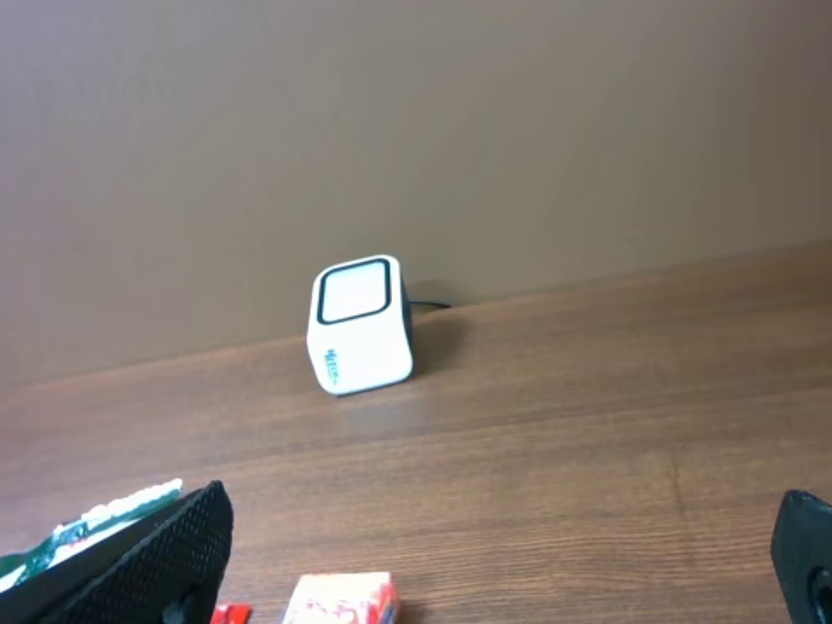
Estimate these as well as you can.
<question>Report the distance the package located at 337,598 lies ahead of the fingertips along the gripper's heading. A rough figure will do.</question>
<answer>Along the tool axis, the package located at 337,598 sits beyond the tool tip by 11 cm.</answer>
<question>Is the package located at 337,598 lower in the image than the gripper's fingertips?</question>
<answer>Yes.</answer>
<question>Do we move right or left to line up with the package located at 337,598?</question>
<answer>The side of the gripper that the package located at 337,598 is on is the left.</answer>
